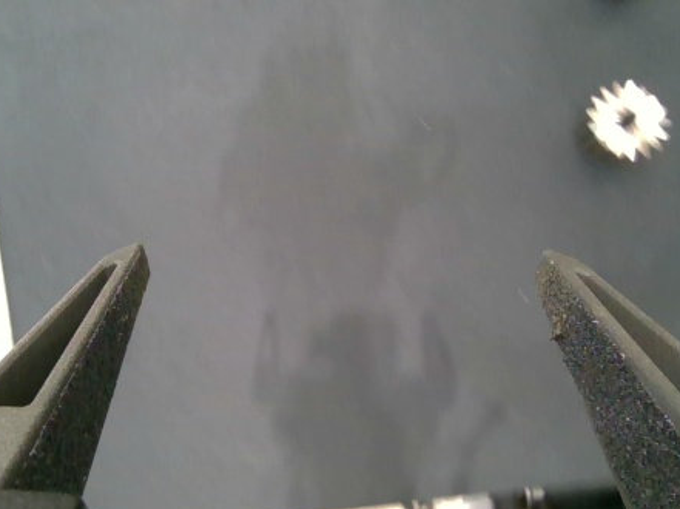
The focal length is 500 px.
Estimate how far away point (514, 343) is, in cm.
33.1
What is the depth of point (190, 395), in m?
0.35
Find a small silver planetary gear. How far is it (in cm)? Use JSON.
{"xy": [628, 114], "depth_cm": 30.9}
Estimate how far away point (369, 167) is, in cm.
34.6
